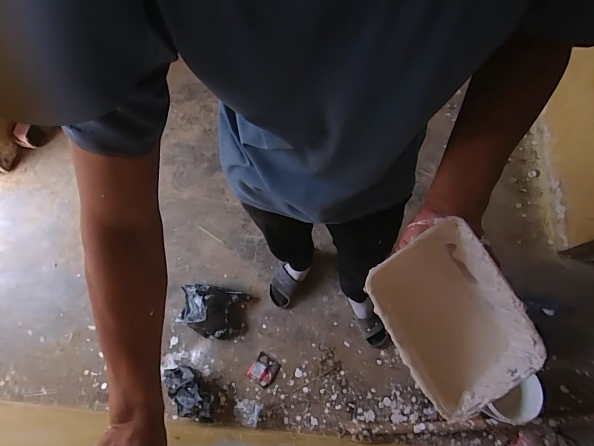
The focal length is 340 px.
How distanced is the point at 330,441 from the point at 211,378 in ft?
1.459

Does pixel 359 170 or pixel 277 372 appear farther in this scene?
pixel 277 372

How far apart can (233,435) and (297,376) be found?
0.271 m

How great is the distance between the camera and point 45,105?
145.9cm

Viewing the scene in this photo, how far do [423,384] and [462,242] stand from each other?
147 millimetres

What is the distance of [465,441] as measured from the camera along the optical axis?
1.122m

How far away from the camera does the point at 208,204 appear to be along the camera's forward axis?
4.545ft

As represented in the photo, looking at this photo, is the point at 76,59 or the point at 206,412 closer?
the point at 206,412

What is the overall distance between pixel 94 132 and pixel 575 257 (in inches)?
63.57

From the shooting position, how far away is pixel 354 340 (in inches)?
48.41

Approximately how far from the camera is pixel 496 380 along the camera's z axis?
1.125 ft

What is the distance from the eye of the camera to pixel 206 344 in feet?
3.990

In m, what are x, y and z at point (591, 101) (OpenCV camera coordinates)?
(0.995, -0.409, 1.148)

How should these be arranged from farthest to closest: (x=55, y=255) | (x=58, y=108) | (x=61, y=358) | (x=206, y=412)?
(x=58, y=108) → (x=55, y=255) → (x=61, y=358) → (x=206, y=412)

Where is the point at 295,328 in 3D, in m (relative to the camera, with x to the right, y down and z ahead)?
(-0.004, 0.387, 1.250)

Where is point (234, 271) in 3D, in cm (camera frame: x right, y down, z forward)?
(-24.0, 18.6, 131.0)

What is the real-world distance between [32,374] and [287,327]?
876 millimetres

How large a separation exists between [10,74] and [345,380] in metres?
1.723

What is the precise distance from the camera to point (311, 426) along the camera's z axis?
1127 mm

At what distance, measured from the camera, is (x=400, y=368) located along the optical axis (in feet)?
3.898

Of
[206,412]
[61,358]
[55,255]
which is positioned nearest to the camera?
[206,412]

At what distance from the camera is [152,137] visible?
0.311 m

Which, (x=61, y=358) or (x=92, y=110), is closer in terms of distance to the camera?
(x=61, y=358)
